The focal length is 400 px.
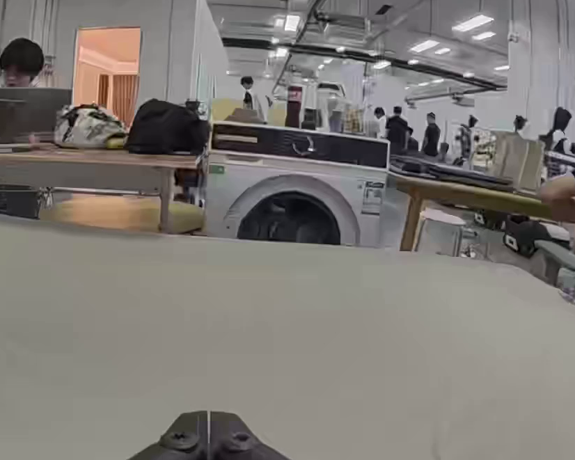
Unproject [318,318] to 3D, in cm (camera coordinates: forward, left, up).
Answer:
(56.8, -4.7, -12.7)

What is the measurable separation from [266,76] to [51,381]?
8.003 m

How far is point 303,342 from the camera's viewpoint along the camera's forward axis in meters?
0.491

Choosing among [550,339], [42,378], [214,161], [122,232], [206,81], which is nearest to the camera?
[42,378]

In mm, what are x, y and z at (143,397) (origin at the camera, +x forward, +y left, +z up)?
(331, 131, -158)

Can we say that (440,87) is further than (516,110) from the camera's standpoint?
Yes

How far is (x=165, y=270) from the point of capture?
2.201 feet

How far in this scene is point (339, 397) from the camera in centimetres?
38.6

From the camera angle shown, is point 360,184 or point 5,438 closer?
point 5,438

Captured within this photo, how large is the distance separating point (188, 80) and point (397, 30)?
189.49 inches

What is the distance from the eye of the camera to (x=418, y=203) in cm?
134.6

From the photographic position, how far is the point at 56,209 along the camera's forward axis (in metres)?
1.546

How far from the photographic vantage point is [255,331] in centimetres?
50.1

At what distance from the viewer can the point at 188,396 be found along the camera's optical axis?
1.140 feet

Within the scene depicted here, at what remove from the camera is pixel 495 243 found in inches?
156.65

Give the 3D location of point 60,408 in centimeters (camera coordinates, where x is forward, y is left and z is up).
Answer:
(28.6, 19.5, -16.1)

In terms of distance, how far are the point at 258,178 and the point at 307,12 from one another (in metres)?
7.634

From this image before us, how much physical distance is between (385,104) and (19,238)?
7884mm

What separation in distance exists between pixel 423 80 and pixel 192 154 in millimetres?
7840

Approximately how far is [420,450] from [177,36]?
6.274 meters

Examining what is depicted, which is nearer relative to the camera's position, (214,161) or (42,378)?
(42,378)

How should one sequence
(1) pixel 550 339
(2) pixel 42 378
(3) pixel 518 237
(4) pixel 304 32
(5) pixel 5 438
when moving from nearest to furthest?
(5) pixel 5 438 < (2) pixel 42 378 < (1) pixel 550 339 < (3) pixel 518 237 < (4) pixel 304 32

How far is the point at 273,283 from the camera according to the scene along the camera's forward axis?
2.244 feet
